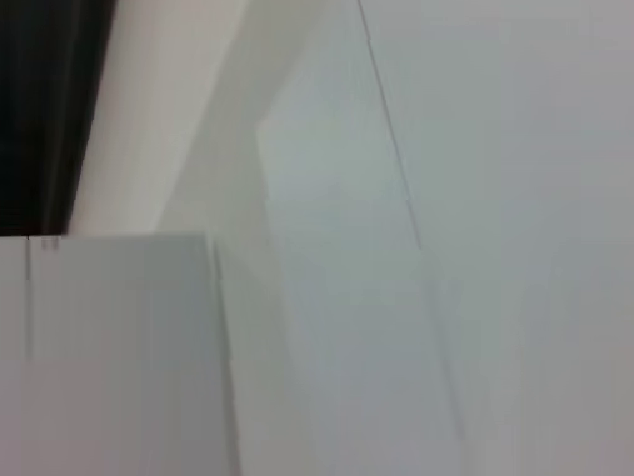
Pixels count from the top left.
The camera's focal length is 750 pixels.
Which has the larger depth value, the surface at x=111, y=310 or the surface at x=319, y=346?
It would be the surface at x=111, y=310.
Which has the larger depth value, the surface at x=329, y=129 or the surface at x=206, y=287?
The more distant is the surface at x=206, y=287.
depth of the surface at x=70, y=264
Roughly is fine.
Roughly 1.5 m from the viewpoint.
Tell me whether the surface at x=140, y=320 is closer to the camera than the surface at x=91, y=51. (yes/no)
Yes
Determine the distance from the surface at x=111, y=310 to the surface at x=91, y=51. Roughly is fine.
I get 1.5 m.
